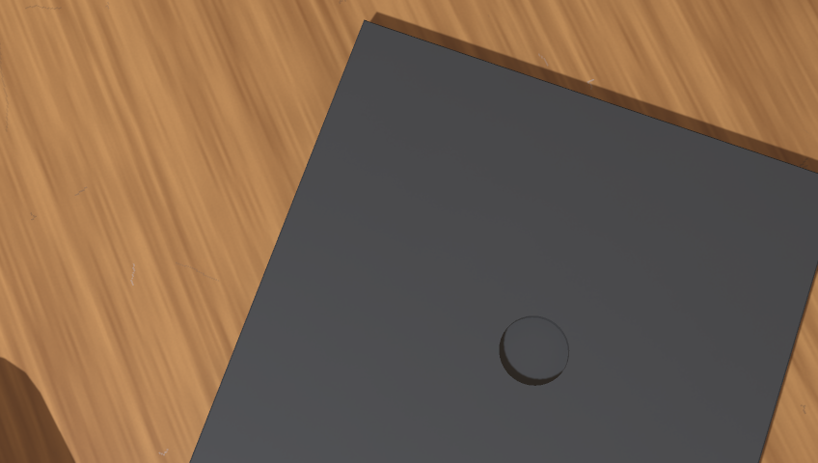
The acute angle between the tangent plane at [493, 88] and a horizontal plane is 0 degrees.
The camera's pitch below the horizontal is 77 degrees.
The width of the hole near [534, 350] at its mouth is 1in.
